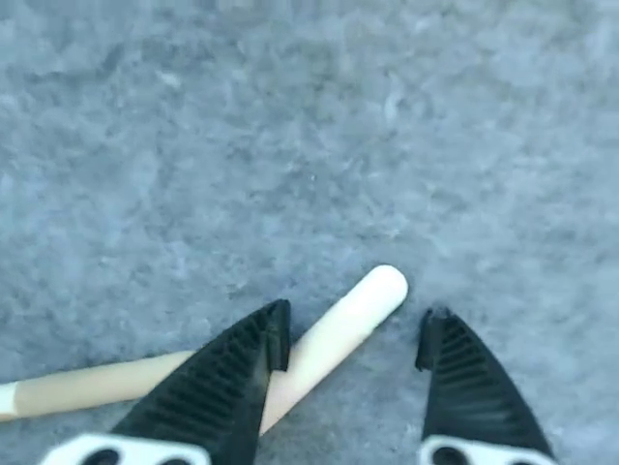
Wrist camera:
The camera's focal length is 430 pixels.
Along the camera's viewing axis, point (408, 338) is 4.7 in out.
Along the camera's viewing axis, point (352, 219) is 4.4 in out.
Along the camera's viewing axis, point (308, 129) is 4.1 in out.
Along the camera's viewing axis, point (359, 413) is 5.0 in out.
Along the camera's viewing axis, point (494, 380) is 3.6 in out.
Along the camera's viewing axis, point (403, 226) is 4.3 in out.
